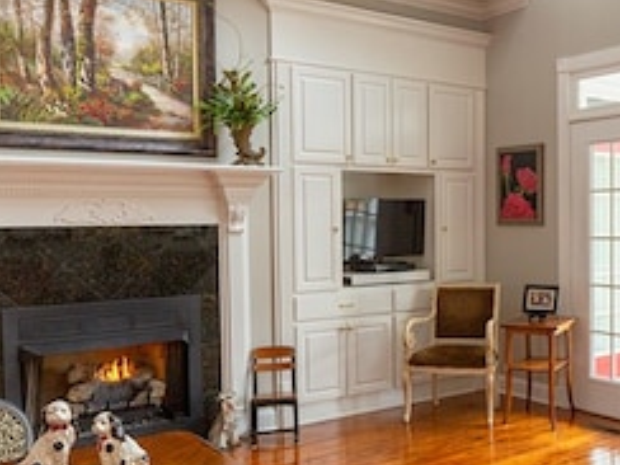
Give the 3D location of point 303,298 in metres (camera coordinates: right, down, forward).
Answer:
(-0.03, 0.43, 5.56)

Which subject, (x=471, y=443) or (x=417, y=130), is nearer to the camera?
(x=471, y=443)

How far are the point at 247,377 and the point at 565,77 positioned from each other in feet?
9.37

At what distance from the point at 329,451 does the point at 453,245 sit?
1.96 m

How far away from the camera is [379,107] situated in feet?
19.2

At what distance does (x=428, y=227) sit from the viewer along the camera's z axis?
20.0 ft

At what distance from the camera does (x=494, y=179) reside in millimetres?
6216

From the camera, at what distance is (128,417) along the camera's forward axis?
510 centimetres

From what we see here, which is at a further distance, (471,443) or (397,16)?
(397,16)

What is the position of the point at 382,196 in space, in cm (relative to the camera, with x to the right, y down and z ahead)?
(54, -26, 628)

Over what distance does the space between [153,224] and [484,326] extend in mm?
2215

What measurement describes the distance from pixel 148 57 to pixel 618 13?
2.82 m

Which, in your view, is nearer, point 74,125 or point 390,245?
point 74,125

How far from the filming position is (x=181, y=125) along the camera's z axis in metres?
5.22

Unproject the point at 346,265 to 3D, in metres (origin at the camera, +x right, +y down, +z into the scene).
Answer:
(0.27, 0.23, 5.94)

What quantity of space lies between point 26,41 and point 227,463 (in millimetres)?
2754

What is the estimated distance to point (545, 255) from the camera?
578 cm

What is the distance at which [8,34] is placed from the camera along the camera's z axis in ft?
15.7

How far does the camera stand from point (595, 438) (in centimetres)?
482

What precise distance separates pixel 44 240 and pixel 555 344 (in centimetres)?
316

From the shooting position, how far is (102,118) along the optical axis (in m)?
5.00
